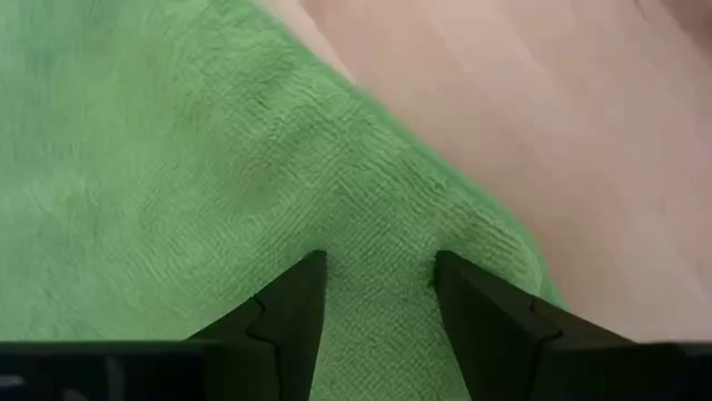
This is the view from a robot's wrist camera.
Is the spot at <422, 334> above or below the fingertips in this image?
Below
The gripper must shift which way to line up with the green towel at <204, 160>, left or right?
Left
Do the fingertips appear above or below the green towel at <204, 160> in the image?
Below
